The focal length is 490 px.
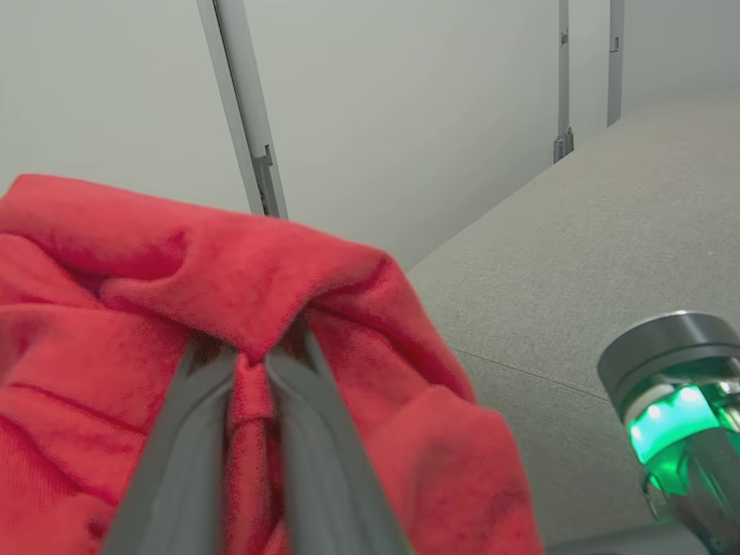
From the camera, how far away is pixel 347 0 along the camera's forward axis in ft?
2.700

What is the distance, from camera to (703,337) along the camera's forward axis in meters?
0.167

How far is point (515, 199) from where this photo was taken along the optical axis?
31.56 inches

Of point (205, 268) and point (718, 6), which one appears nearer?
point (205, 268)

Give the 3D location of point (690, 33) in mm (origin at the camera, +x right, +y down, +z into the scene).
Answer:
(751, -581, 1293)

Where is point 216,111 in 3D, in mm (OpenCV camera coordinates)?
(-219, -242, 676)

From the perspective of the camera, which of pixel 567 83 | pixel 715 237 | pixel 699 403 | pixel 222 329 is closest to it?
pixel 222 329

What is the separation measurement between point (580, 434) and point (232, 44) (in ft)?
2.091

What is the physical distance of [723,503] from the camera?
13.5 centimetres

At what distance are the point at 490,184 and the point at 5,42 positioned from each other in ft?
3.711

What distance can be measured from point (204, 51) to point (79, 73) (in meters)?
0.183

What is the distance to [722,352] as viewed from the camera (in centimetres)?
16.2

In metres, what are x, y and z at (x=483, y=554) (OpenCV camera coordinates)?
(0.018, 0.045, 0.085)

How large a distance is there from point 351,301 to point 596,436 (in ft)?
1.324

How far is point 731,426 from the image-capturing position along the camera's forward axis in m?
0.147

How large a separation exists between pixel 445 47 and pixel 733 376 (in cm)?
104.1

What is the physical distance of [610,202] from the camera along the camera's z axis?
0.687m

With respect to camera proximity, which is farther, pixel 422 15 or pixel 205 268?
pixel 422 15

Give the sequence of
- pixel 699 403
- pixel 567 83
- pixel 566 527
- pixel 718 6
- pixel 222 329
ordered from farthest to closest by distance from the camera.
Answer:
pixel 567 83
pixel 718 6
pixel 566 527
pixel 699 403
pixel 222 329

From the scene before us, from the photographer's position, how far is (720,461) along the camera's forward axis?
0.141 meters

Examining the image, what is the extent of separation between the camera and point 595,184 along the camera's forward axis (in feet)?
2.484

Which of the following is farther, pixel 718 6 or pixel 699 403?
pixel 718 6

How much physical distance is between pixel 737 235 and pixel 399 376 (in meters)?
0.598
